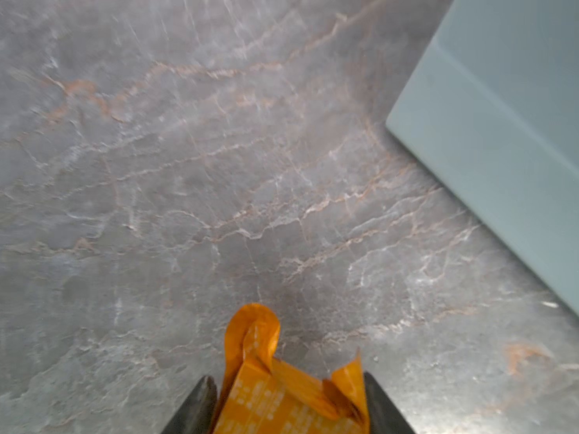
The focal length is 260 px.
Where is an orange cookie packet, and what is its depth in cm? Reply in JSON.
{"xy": [290, 419], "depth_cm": 6.8}
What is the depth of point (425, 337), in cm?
12.0
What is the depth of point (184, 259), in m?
0.131
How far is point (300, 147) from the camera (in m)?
0.133
